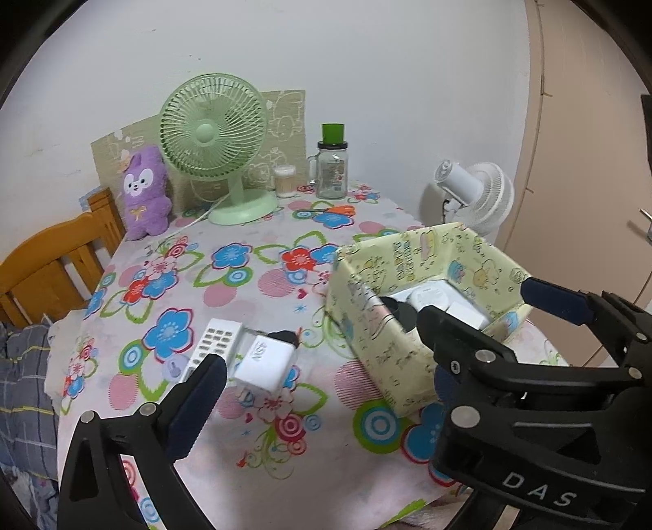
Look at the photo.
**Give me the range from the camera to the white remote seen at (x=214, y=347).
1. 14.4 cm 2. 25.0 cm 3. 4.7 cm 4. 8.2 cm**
2

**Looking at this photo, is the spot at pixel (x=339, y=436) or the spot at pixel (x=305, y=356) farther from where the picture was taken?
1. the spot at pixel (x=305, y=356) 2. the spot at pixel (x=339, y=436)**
1

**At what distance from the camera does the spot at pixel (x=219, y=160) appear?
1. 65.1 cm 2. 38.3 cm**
2

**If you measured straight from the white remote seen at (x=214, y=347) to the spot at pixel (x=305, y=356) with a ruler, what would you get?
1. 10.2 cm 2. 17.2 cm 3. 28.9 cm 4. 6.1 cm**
1

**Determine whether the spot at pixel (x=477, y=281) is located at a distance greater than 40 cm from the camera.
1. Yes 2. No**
2

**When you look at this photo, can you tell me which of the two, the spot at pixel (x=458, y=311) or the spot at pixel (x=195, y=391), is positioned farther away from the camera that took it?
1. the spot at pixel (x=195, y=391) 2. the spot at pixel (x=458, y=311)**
2

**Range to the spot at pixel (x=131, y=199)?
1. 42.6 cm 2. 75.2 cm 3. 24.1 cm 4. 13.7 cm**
1

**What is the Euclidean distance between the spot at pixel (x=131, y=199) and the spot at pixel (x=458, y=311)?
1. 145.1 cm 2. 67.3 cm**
2

